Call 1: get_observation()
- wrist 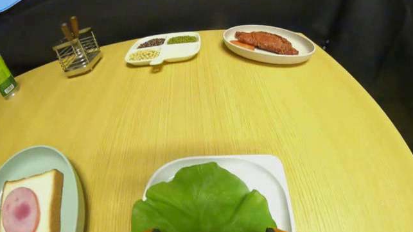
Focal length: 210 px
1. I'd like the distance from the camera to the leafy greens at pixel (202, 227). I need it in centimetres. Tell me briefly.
13.8cm from the camera.
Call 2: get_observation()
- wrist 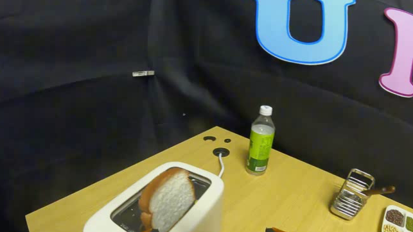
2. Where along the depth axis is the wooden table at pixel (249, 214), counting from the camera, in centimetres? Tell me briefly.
Depth: 39.8cm.
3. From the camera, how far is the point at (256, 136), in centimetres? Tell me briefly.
Close to 50.5cm.
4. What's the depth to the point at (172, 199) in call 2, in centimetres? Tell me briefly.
21.3cm or so.
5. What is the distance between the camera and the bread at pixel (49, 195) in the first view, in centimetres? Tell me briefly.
Estimated at 16.4cm.
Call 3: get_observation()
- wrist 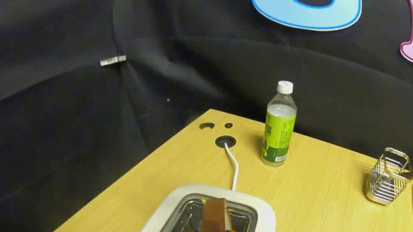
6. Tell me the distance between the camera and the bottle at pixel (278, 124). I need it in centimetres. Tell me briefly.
I'd say 39.2cm.
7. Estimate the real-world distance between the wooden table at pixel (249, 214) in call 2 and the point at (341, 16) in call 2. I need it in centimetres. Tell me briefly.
About 64.5cm apart.
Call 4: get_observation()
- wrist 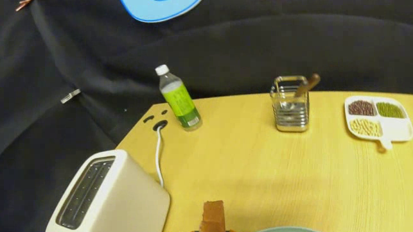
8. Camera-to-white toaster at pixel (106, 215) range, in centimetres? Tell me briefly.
21.4cm from the camera.
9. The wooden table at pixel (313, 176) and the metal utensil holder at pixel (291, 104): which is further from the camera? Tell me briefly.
The metal utensil holder is more distant.
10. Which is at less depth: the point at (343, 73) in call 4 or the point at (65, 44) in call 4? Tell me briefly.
The closer one is the point at (343, 73) in call 4.
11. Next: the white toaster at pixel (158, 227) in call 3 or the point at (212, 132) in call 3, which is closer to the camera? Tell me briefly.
Looks like the white toaster at pixel (158, 227) in call 3.
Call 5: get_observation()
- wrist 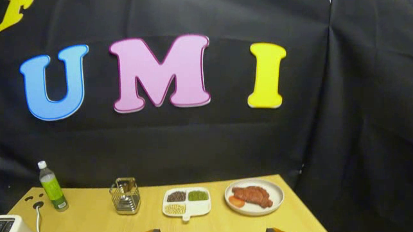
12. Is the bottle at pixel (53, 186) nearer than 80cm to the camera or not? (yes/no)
Yes
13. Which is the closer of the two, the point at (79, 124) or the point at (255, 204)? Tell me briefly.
The nearer one is the point at (255, 204).
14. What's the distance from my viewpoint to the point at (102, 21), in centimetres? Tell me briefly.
64.8cm, roughly.
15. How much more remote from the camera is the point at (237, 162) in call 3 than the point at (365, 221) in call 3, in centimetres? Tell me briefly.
19.4cm.
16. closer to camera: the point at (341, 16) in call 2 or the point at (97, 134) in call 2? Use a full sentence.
The point at (341, 16) in call 2 is closer to the camera.
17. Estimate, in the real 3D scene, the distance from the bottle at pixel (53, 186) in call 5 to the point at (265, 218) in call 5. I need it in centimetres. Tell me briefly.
It's about 70.8cm.
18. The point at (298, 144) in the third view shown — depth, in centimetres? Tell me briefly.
Looks like 52.0cm.
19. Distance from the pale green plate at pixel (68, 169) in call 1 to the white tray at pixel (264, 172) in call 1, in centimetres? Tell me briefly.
They're about 21.4cm apart.
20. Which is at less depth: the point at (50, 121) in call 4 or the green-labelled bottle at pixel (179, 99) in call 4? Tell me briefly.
The green-labelled bottle at pixel (179, 99) in call 4.
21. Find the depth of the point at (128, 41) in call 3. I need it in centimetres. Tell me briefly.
It's roughly 69.8cm from the lens.
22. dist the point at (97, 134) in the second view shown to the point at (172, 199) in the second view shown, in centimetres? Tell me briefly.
Around 72.2cm.
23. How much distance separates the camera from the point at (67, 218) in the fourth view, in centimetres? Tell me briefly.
Estimated at 20.3cm.
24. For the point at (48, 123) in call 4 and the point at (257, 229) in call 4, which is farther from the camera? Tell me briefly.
The point at (48, 123) in call 4 is the farther one.
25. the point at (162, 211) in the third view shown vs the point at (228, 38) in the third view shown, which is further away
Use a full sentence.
The point at (228, 38) in the third view shown is the more distant one.
